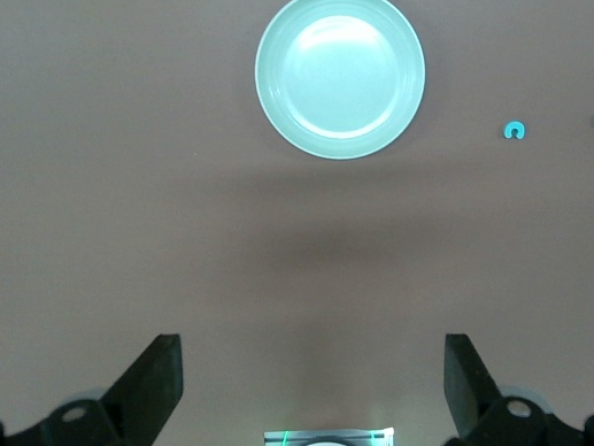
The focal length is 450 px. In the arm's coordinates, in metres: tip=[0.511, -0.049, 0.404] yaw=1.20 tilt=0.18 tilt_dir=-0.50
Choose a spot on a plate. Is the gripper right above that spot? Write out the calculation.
Plate: pixel (340, 67)
Going straight down, the gripper lands at: (341, 140)
Gap right in the picture: about 0.000 m
Gap up in the picture: about 0.087 m
Picture right, in the arm's axes = (cos(yaw), sin(yaw)) = (cos(1.20), sin(1.20)) = (0.362, 0.932)
Picture up, in the arm's axes = (-sin(yaw), cos(yaw)) = (-0.932, 0.362)
Move = gap right * picture right + gap up * picture up = 0.000 * (0.362, 0.932) + 0.087 * (-0.932, 0.362) = (-0.081, 0.031) m
New position = tip + move = (0.511, -0.049) + (-0.081, 0.031) = (0.430, -0.018) m
Length of the move = sqrt((-0.081)^2 + 0.031^2) = 0.087 m
Lined up (within 0.02 m)? 0.087 >= 0.02, so no
